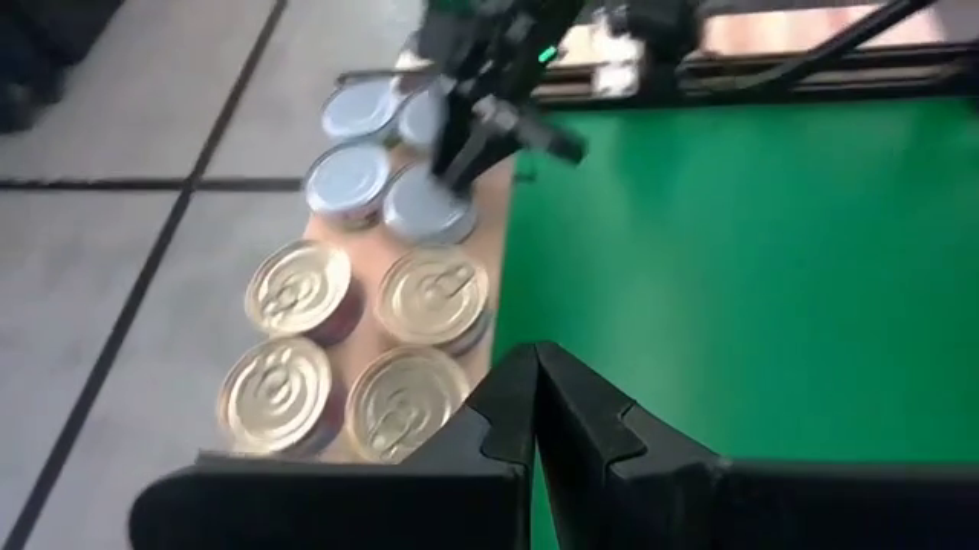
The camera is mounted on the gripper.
How far to the left or right of where the gripper is pointing is the plain silver lid near column 348, row 174? Use a full sentence. Measured left/right from the fingertips, the plain silver lid near column 348, row 174 sits 14.8 cm to the left.
Give me the side offset to the silver tin near column 430, row 216, measured from the fingertips. Use a full sentence. Centering the tool tip on the silver tin near column 430, row 216 calls for a sideways translation of 6.5 cm to the left.
if the hand moves 60 cm straight ahead, does it still fall short of the silver tin near column 430, row 216 Nope
